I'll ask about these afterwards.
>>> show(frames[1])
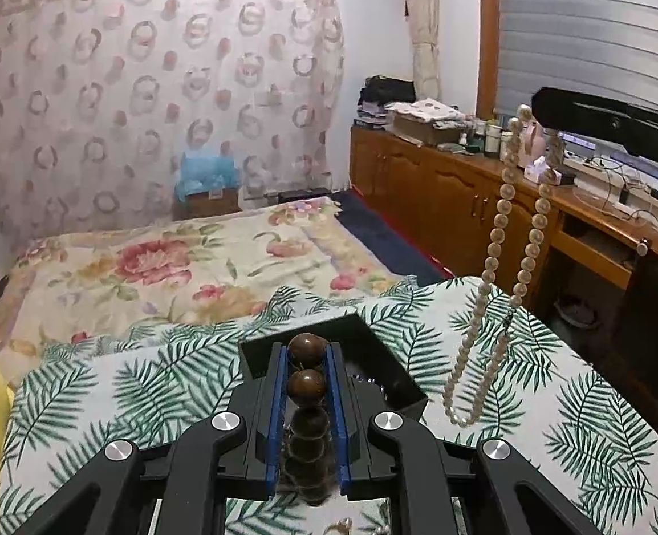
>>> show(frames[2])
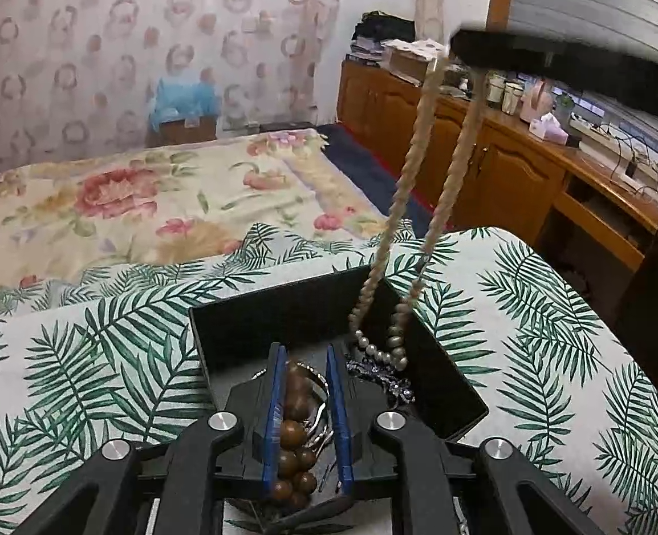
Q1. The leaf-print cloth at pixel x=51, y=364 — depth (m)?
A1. 0.19 metres

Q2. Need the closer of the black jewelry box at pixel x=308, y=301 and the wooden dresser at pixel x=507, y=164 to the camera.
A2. the black jewelry box

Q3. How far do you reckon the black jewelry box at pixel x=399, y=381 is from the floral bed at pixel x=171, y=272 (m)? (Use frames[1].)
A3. 0.92 metres

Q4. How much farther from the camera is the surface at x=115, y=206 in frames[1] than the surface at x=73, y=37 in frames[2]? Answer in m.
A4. 0.67 metres

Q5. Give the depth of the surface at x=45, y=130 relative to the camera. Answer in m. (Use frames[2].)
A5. 1.31 metres

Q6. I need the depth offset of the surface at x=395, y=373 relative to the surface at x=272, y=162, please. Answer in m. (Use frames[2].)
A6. -0.91 metres

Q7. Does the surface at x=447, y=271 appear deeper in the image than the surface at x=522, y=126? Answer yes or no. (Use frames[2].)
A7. no

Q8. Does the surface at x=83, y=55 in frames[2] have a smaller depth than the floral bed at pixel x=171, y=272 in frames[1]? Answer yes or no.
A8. no

